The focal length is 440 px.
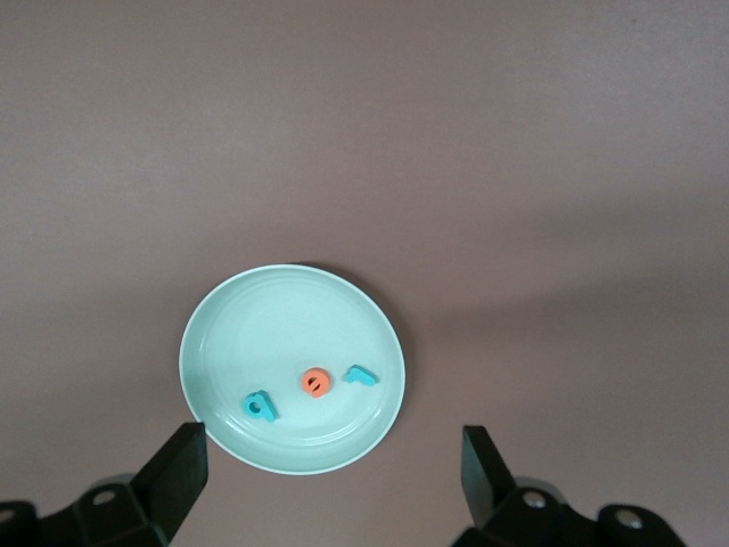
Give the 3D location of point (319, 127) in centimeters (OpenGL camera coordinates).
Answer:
(-3.9, 12.0, -35.6)

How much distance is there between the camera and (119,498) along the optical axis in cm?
10.6

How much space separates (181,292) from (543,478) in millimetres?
381

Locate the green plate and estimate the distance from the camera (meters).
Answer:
[229, 332], 0.395 meters

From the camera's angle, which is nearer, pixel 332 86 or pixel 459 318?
pixel 332 86

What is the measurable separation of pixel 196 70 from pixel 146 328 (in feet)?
0.758

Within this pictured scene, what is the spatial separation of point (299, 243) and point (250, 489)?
258 mm

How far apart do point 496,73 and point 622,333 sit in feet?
0.800

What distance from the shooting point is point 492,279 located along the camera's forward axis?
377 millimetres

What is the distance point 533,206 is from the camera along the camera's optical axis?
1.184ft

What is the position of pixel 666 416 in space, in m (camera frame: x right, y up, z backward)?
(0.272, -0.128, -0.396)

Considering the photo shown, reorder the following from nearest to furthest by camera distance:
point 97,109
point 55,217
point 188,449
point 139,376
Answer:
point 188,449 → point 97,109 → point 55,217 → point 139,376

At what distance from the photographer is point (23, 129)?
1.212 ft

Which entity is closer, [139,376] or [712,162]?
[712,162]

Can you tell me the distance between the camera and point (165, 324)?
1.325 ft

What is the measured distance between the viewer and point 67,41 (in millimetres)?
351

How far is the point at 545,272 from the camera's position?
1.223 ft

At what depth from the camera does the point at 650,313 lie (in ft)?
1.232
